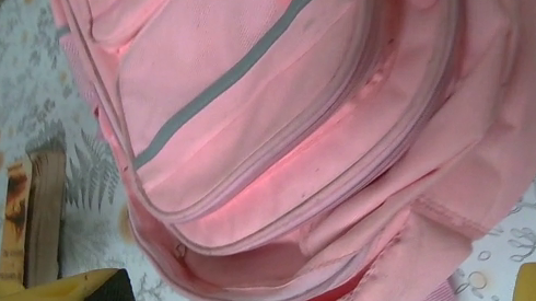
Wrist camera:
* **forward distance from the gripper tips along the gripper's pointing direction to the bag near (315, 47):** 123 millimetres.
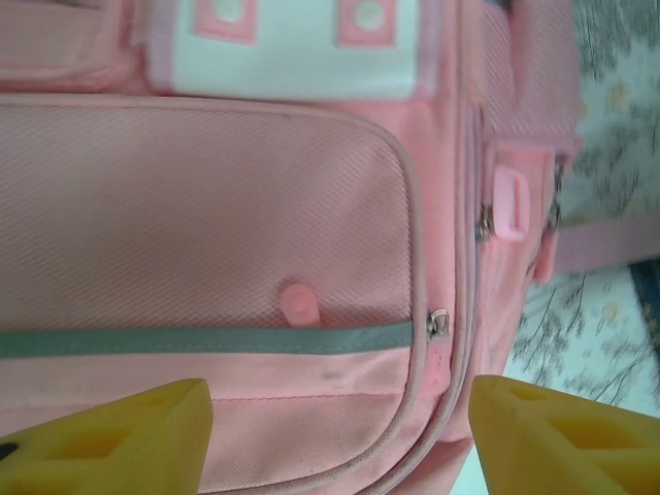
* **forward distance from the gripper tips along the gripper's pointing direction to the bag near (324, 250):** 71 millimetres.
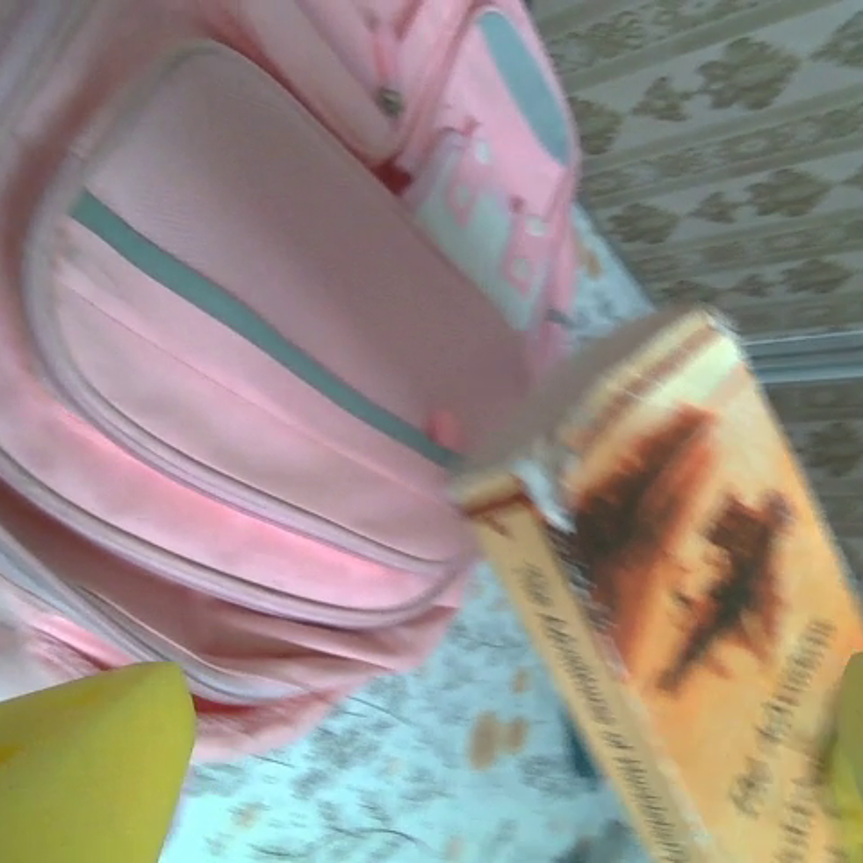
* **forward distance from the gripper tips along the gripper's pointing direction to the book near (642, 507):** 74 millimetres.
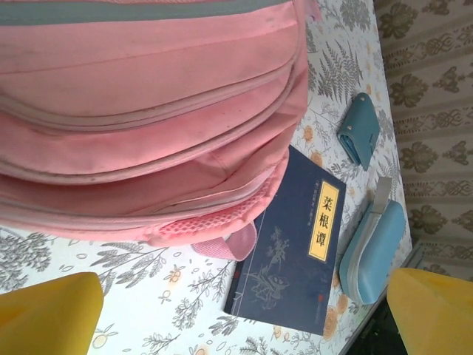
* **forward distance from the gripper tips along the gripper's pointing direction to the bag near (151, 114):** 86 millimetres.
